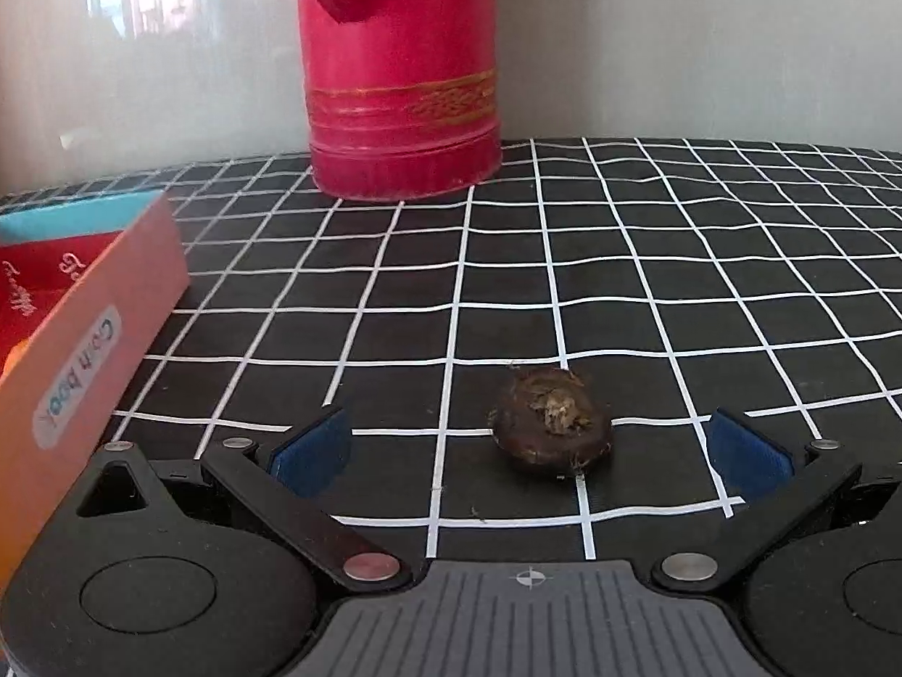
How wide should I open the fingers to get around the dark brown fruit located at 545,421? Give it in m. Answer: Approx. 0.038 metres
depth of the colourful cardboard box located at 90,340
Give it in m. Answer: Approx. 0.162 metres
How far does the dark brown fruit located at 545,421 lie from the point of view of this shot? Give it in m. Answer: Approx. 0.159 metres
